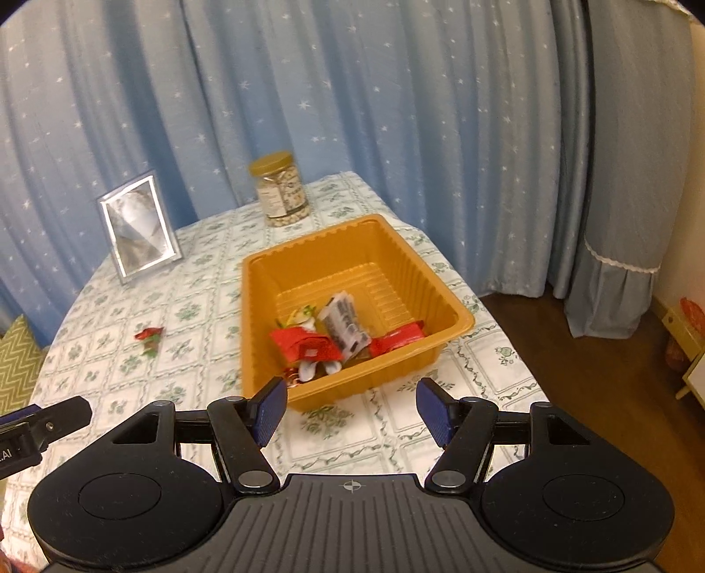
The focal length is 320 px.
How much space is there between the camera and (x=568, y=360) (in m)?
1.100

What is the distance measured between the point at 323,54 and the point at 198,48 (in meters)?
0.324

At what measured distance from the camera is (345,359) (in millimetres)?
343

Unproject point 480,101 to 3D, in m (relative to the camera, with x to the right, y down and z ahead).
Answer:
(0.413, -0.655, 0.856)

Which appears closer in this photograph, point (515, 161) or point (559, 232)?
point (515, 161)

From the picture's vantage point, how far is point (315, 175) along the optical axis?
86.8 cm

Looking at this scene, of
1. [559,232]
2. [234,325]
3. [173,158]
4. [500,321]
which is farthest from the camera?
[500,321]

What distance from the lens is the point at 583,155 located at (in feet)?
2.875

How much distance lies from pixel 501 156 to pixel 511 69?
0.338 meters

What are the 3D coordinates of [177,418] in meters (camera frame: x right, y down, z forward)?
(-0.050, 0.032, 0.081)

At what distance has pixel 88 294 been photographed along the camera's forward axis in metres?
0.667

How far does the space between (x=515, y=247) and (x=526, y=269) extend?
0.411 ft

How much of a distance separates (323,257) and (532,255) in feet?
3.660

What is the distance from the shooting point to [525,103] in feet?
2.847

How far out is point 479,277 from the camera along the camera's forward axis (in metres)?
1.352

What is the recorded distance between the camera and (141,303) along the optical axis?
555 mm

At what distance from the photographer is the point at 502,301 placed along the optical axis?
1.404 meters

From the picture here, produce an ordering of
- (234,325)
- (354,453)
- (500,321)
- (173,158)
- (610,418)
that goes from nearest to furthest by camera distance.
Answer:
(354,453), (234,325), (173,158), (610,418), (500,321)

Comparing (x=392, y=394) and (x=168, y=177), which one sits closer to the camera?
(x=392, y=394)

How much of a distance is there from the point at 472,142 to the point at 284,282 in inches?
32.54

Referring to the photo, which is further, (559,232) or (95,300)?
(559,232)

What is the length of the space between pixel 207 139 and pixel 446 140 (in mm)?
663

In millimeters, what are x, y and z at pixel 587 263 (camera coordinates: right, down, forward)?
(916, -162, 1036)
